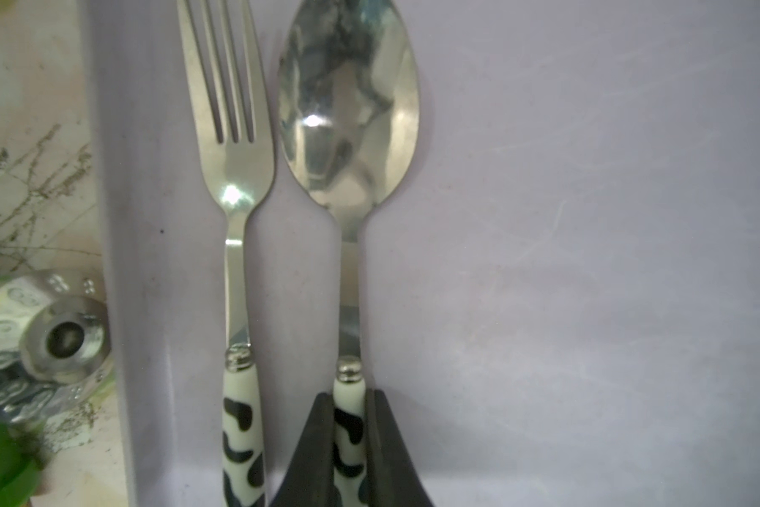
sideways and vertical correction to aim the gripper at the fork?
3.5 cm to the left and 7.2 cm up.
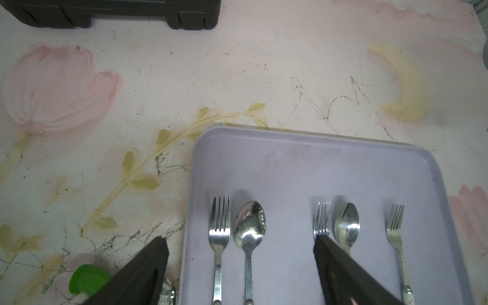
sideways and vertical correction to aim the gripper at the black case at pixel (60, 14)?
20.3 cm to the left and 12.8 cm up.
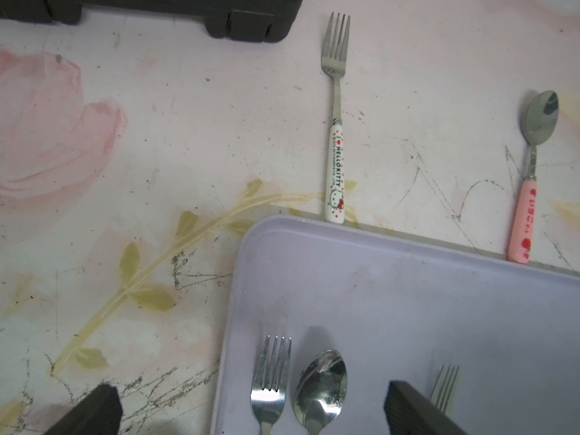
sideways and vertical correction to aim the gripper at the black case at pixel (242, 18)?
0.8 cm to the left and 13.3 cm up.
